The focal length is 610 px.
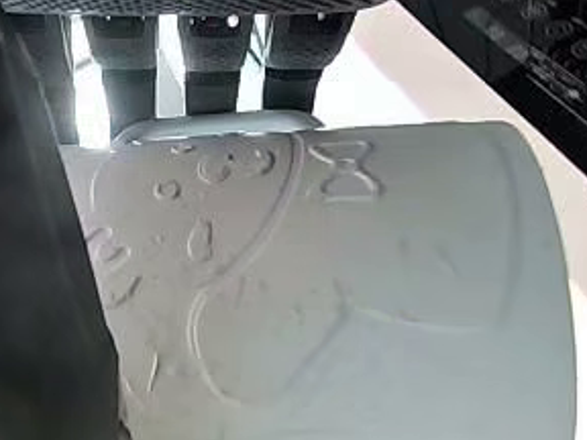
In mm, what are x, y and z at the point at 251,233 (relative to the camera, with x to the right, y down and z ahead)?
(-7, 2, 100)

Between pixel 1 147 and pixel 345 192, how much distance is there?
0.060 meters

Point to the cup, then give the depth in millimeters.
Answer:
[325,302], 95 millimeters

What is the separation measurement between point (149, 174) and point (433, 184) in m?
0.047

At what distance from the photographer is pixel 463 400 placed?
0.315 ft

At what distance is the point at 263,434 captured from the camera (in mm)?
93

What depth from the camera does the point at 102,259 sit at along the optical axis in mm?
100

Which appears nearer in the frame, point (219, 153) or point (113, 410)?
point (113, 410)

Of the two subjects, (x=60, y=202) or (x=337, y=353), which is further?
(x=337, y=353)

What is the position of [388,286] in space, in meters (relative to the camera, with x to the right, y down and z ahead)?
(0.013, 0.010, 0.097)

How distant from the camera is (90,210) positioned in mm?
104

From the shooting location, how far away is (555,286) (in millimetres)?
99

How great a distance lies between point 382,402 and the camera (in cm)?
9.4

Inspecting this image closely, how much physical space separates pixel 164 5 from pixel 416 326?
2.33 inches

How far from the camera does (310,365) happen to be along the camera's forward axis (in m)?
0.093

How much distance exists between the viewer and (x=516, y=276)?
3.89 inches

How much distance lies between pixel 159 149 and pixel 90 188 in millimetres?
14

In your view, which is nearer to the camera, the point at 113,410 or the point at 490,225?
the point at 113,410
